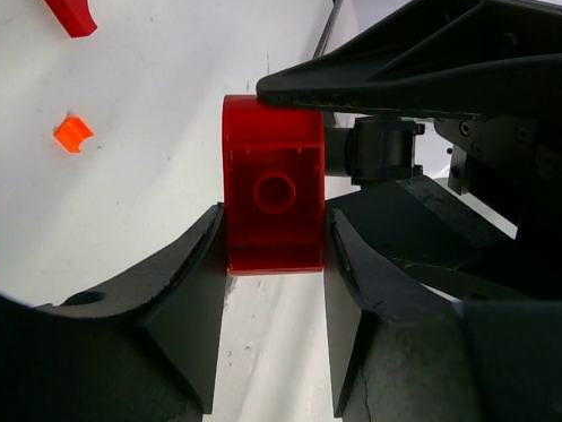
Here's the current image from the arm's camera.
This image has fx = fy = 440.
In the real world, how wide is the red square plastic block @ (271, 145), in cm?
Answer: 3.1 cm.
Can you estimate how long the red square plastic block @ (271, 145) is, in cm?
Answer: 5.3 cm.
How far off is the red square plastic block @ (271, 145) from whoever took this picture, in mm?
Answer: 137 mm.
